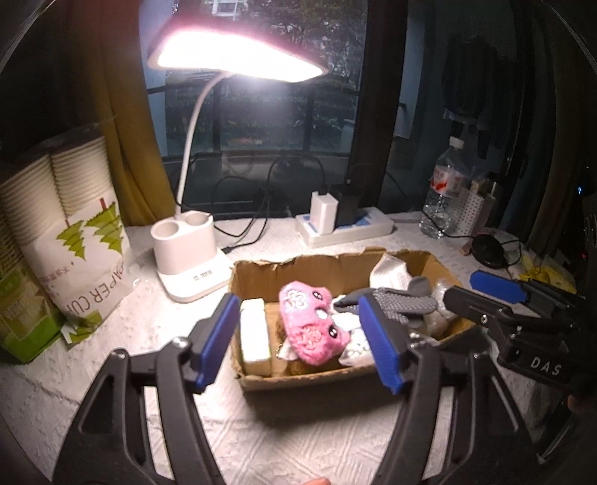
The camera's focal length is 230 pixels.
Q1. How far is point [427, 131] from point [255, 171]? Use centimetres. Round it. Reply in plain English.
A1. A straight line from point [427, 131] to point [255, 171] would be 195 centimeters long.

Q2. Say which is more distant from the camera: point [249, 369] or point [211, 367]. Reply in plain English.
A2. Of point [249, 369] and point [211, 367], the more distant from the viewpoint is point [249, 369].

Q3. What's the 3D distance point [336, 258] to point [307, 430]? Use centimetres. Round it. Reply in plain English.
A3. The Euclidean distance from point [336, 258] to point [307, 430] measures 18 centimeters.

